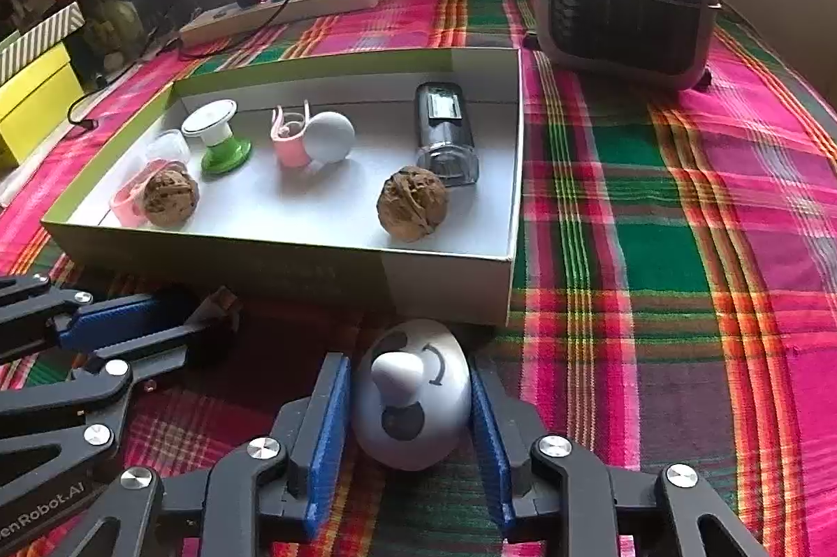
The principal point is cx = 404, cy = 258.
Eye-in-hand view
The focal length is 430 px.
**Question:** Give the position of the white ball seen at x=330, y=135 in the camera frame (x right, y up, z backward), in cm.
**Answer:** (-3.5, 5.9, -20.0)

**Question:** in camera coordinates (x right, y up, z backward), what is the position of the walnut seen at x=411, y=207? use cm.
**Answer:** (0.3, 1.8, -15.5)

